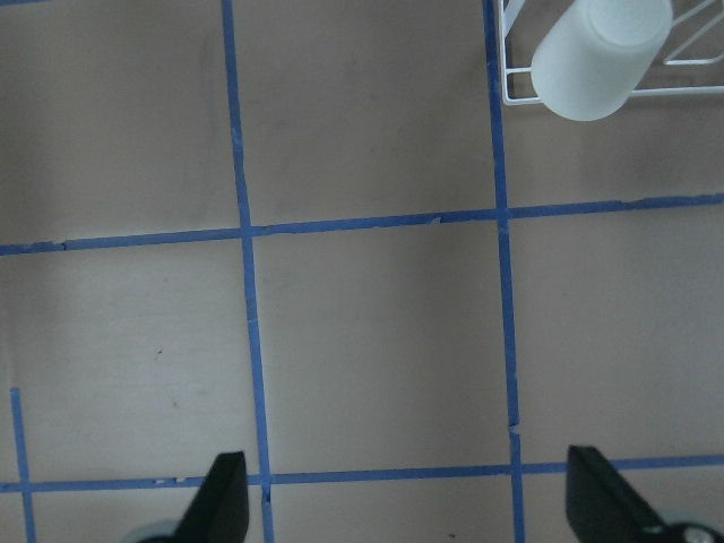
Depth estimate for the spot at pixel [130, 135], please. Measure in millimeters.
501 mm.

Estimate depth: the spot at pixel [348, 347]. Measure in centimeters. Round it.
I'd say 50 cm.

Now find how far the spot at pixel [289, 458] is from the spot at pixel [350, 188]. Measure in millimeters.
About 266 mm.

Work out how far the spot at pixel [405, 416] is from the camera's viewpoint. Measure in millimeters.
It's 499 mm away.

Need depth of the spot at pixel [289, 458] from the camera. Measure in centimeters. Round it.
About 51 cm from the camera.

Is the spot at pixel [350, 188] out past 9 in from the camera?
Yes

